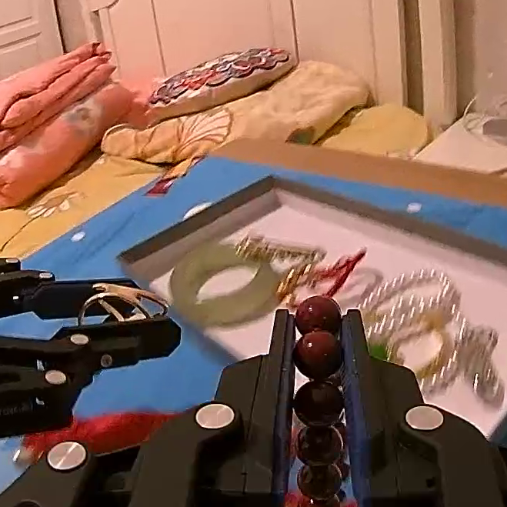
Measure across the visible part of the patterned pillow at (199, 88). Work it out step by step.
Actual size ~ 37.1 cm
Opposite edges: (150, 108), (289, 53)
Apparent size = sqrt((289 - 150)**2 + (108 - 53)**2) = 149 px
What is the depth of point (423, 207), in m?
0.407
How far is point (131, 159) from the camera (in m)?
1.120
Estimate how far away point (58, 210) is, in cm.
90.0
